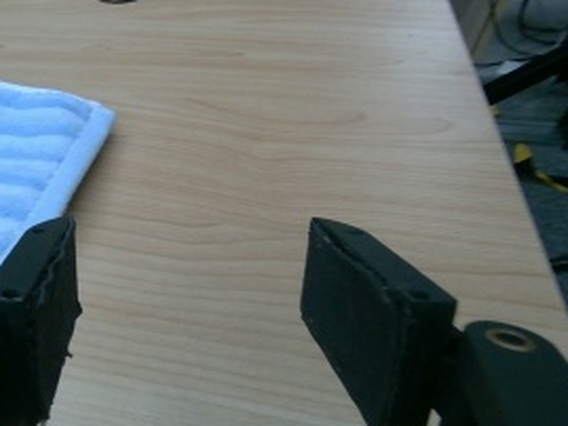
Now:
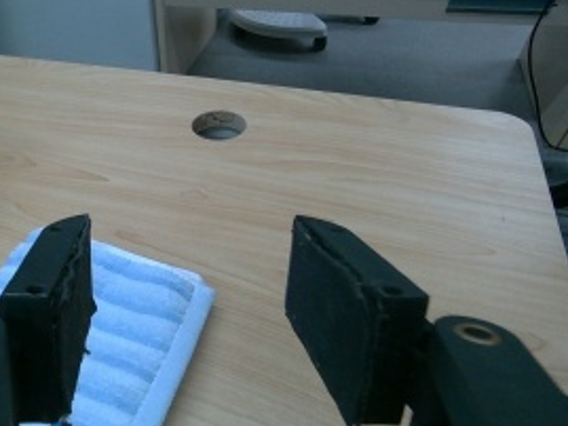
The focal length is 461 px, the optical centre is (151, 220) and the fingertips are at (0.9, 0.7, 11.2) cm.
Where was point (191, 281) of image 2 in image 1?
[88, 103]
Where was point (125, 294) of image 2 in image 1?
[16, 124]
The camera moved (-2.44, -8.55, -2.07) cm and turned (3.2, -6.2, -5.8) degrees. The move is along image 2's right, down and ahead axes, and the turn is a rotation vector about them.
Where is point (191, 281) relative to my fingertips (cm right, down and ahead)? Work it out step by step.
Same point in image 1: (88, 103)
Lens distortion: small
Corrected for the turn = (88, 103) rotated by (-3.2, 6.2, 5.8) degrees = (149, 128)
Parallax in y = 128 - 281 = -153 px
Pixels from centre = 128 - 220 = -92 px
Depth = (focal length * move down - pixels from centre * move ahead) / parallax = (461 * (-8.55) - (-92) * (-2.07)) / (-153) = (-3941.55 - 190.44) / (-153) = -4131.99 / (-153) = 27.0 cm
Right of the camera = (x - centre x) * depth / focal length = (191 - 151) * 27.0 / 461 = 2.3 cm
Down from the camera = (y - centre y) * depth / focal length = (281 - 220) * 27.0 / 461 = 3.6 cm
From the fingertips = (right, down, depth) - fingertips = (2.3, 3.6, 27.0) - (0.9, 0.7, 11.2) = (1.4, 2.9, 15.8) cm
Would the fingertips close on that exact spot? no
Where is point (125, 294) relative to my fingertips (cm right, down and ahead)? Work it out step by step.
Same point in image 1: (16, 124)
Lens distortion: small
Corrected for the turn = (16, 124) rotated by (-3.2, 6.2, 5.8) degrees = (78, 142)
Parallax in y = 142 - 294 = -152 px
Pixels from centre = 142 - 220 = -78 px
Depth = (focal length * move down - pixels from centre * move ahead) / parallax = (461 * (-8.55) - (-78) * (-2.07)) / (-152) = (-3941.55 - 161.46) / (-152) = -4103.01 / (-152) = 27.0 cm
Right of the camera = (x - centre x) * depth / focal length = (125 - 151) * 27.0 / 461 = -1.5 cm
Down from the camera = (y - centre y) * depth / focal length = (294 - 220) * 27.0 / 461 = 4.3 cm
From the fingertips = (right, down, depth) - fingertips = (-1.5, 4.3, 27.0) - (0.9, 0.7, 11.2) = (-2.4, 3.6, 15.8) cm
Would the fingertips close on that exact spot? no
